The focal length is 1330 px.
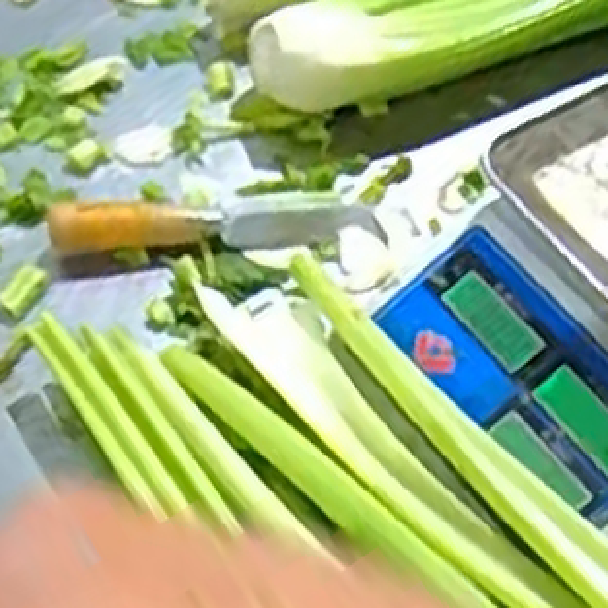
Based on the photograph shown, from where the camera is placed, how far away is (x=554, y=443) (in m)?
0.598

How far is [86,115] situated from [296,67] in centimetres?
13.1

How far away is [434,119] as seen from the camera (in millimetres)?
817

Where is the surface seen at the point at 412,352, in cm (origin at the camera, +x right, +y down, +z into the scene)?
(5.3, 2.4, 64.2)

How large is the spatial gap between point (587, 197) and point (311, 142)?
0.697 feet

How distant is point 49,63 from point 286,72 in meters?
0.157

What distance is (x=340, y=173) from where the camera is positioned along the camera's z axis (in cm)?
77.4

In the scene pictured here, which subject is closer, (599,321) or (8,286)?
(599,321)

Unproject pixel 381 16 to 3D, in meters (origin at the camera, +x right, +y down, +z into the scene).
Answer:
(0.046, -0.168, 0.787)

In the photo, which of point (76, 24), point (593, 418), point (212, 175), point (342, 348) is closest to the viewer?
point (593, 418)

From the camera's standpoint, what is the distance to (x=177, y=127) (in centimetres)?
79.6

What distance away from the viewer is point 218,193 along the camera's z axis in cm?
75.5

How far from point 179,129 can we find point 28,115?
3.64 inches

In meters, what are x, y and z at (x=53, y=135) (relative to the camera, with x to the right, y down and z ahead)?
(-0.149, -0.100, 0.798)

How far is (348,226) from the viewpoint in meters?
0.740

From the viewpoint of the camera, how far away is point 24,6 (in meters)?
0.879

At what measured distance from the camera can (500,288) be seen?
634mm

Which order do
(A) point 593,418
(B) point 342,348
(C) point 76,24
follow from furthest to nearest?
(C) point 76,24
(B) point 342,348
(A) point 593,418

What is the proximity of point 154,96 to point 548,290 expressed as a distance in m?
0.307

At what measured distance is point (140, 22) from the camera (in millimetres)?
858

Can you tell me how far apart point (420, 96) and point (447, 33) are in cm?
4.4

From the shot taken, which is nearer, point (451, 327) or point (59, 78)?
point (451, 327)

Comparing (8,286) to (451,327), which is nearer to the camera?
(451,327)
